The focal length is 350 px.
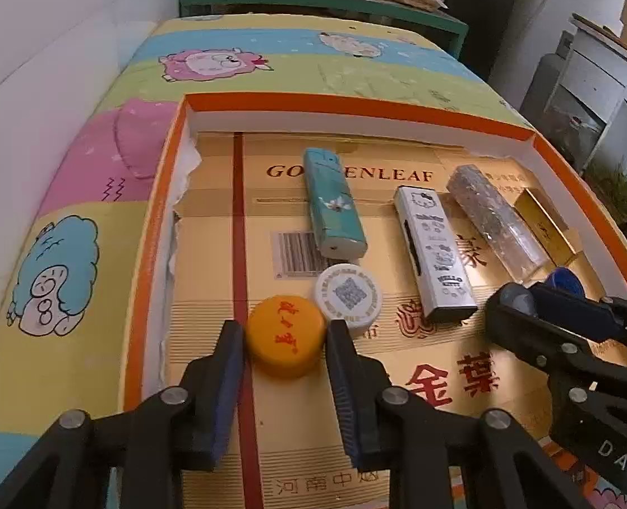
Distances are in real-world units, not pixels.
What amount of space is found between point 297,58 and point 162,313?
1.095ft

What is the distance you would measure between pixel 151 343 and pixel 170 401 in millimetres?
46

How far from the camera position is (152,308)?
11.9 cm

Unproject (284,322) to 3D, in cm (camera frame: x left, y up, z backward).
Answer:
(1.0, -2.5, -12.4)

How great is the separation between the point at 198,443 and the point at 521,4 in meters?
2.48

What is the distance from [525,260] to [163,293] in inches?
7.21

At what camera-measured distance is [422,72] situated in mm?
386

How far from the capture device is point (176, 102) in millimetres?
252

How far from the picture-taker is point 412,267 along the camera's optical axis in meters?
0.17

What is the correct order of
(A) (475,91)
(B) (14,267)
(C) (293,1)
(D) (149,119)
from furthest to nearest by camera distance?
(C) (293,1) → (A) (475,91) → (D) (149,119) → (B) (14,267)

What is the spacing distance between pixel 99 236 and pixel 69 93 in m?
0.15

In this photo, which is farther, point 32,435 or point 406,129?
point 406,129

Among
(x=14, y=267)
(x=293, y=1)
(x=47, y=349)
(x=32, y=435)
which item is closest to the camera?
(x=32, y=435)

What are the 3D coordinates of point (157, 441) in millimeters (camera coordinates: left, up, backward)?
(32, -40, -60)

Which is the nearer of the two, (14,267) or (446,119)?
(14,267)

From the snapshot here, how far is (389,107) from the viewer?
0.23m

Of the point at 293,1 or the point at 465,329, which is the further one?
the point at 293,1

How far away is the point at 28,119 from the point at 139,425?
0.20 metres

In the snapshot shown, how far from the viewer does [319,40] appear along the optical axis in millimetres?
410

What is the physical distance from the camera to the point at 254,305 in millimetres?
140

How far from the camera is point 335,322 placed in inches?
4.74

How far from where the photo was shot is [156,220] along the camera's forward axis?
0.13 metres

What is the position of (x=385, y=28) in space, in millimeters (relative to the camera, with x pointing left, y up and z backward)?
(-143, 419, -536)
